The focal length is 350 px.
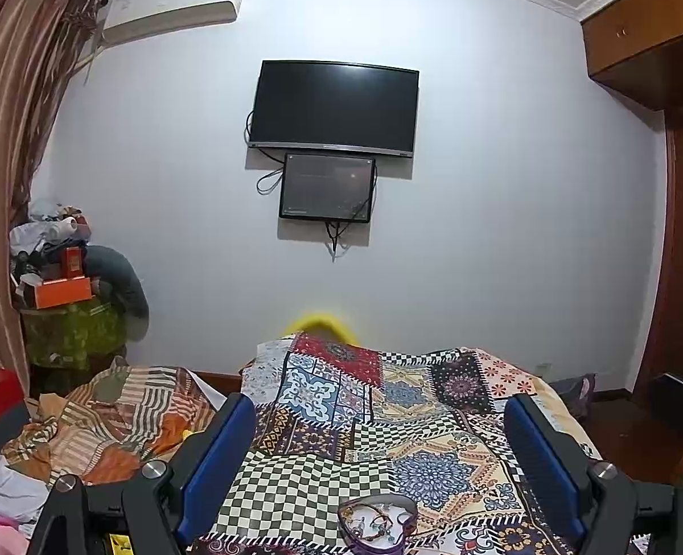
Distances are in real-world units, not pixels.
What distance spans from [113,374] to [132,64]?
1611 millimetres

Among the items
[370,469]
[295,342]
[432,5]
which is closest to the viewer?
[370,469]

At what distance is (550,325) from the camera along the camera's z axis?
1647 millimetres

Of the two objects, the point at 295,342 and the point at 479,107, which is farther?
the point at 479,107

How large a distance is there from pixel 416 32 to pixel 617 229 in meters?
1.565

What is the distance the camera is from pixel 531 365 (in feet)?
5.520

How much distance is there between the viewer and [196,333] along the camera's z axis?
162.2 cm

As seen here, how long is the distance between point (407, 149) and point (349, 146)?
0.834 ft

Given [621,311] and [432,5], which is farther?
[621,311]

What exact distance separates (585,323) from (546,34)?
5.714ft

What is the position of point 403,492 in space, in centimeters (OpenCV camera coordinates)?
(8.1, 30.1, 41.9)

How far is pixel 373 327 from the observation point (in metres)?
1.635

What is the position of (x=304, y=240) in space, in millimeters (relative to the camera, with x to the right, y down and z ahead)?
(-166, -167, 1572)

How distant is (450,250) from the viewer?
62.33 inches

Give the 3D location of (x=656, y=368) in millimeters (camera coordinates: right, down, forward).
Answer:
(1910, 524, 1434)

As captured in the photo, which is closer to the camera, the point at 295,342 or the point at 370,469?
the point at 370,469

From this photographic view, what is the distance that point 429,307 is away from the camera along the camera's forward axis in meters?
1.624

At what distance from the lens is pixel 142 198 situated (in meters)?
1.523

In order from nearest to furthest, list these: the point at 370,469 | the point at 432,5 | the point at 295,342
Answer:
the point at 370,469, the point at 295,342, the point at 432,5

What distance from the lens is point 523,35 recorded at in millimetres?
1410

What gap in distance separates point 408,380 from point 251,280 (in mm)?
948

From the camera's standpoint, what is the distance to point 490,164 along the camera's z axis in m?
1.524

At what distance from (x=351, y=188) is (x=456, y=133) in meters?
0.583
